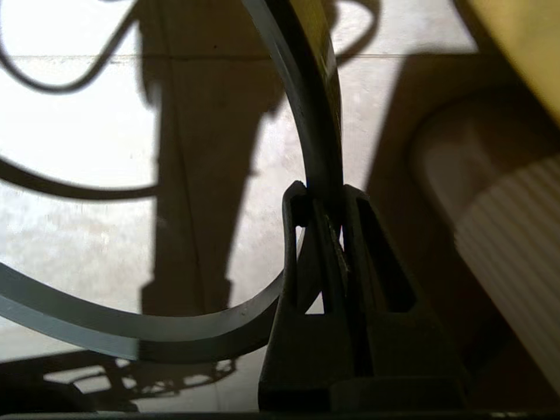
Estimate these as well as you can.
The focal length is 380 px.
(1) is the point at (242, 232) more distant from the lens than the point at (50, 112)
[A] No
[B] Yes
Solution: B
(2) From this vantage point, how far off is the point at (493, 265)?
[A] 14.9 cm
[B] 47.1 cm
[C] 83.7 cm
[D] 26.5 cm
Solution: D
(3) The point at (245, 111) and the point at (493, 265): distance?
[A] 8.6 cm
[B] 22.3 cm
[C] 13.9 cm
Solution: B
